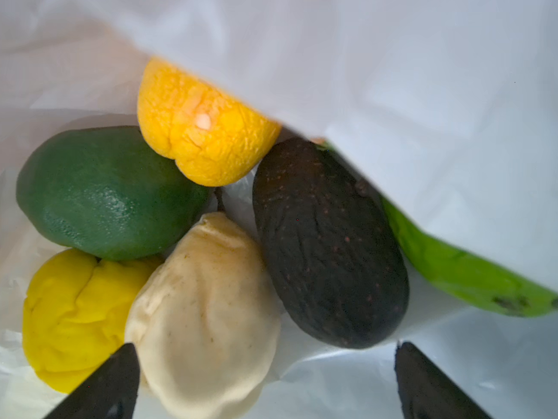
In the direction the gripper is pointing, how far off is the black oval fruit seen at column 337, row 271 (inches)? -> Something like 0.8 in.
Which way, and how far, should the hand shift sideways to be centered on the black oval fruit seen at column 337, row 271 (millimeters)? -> My estimate is 24 mm to the right.
